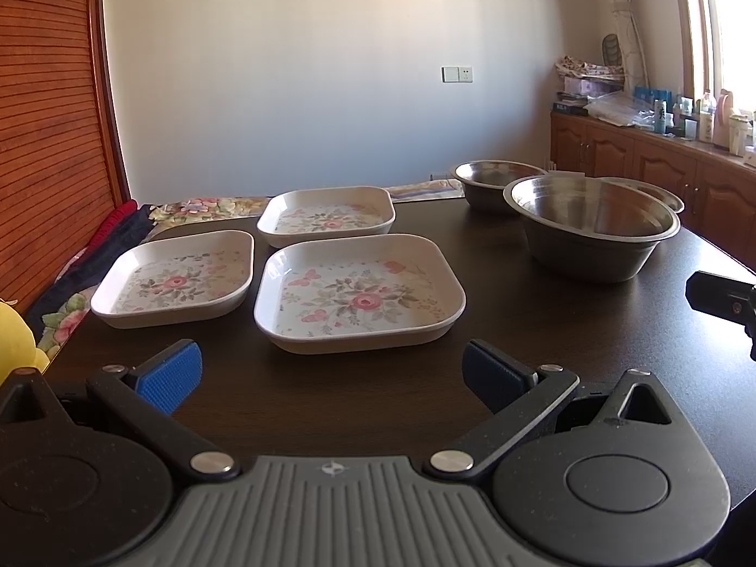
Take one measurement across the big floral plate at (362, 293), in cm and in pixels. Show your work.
Actual size ≈ 14.7 cm
Edge pixels: (256, 303), (459, 284)
Size in pixels = sqrt((459 - 256)^2 + (303 - 284)^2) = 204 px
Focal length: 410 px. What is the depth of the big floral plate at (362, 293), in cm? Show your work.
Depth = focal length * actual size / size in pixels = 410 * 14.7 / 204 = 29.5 cm
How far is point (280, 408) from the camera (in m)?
0.214
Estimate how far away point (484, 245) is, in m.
0.375
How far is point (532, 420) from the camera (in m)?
0.071
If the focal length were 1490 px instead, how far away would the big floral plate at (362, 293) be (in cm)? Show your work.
Depth = focal length * actual size / size in pixels = 1490 * 14.7 / 204 = 107.4 cm
